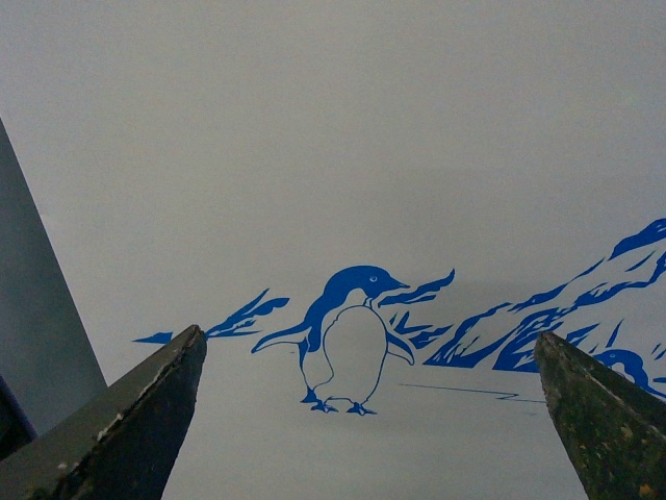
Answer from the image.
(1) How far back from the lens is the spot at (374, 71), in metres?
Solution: 0.188 m
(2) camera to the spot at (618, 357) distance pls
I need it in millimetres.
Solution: 260 mm
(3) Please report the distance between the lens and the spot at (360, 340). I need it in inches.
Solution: 10.5 in
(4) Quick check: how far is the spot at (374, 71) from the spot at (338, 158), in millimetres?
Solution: 44 mm
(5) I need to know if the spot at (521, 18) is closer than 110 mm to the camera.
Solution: nope
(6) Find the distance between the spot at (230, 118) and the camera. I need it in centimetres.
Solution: 20.5 cm
